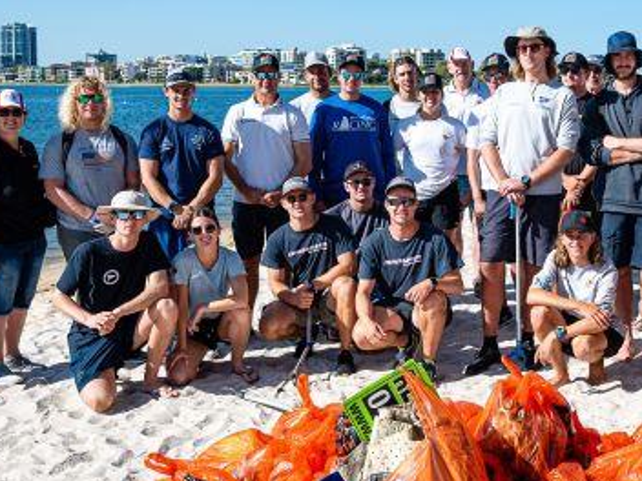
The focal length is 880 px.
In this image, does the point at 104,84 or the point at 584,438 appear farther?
the point at 104,84

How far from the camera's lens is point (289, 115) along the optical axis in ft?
23.5

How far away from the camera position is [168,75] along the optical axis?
6771 mm

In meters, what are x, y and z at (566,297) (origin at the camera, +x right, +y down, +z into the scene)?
(1.65, 0.39, 5.80)

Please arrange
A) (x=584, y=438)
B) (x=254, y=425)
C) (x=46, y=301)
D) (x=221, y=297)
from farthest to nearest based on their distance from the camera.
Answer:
(x=46, y=301)
(x=221, y=297)
(x=254, y=425)
(x=584, y=438)

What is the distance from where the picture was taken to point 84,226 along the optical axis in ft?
22.2

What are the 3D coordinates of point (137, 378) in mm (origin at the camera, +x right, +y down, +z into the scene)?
(-1272, 972, 6699)

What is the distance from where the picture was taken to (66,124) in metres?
6.67

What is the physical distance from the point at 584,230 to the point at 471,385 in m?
1.31

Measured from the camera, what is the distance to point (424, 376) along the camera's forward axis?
12.0ft

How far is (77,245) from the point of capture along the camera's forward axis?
6982 mm

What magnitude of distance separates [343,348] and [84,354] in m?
1.73

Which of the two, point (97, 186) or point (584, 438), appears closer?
point (584, 438)

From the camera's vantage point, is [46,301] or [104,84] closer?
[104,84]

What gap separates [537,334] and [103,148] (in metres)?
3.38

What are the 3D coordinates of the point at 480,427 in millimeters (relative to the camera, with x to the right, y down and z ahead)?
(720, 839, 3957)

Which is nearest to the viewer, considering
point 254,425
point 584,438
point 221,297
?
point 584,438

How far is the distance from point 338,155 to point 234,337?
1.76 meters

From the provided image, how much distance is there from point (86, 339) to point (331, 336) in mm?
1931

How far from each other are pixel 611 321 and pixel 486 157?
4.85 ft

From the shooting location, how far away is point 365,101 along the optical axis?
24.4 feet

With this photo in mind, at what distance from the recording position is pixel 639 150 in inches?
231

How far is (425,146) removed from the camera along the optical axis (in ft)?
23.4
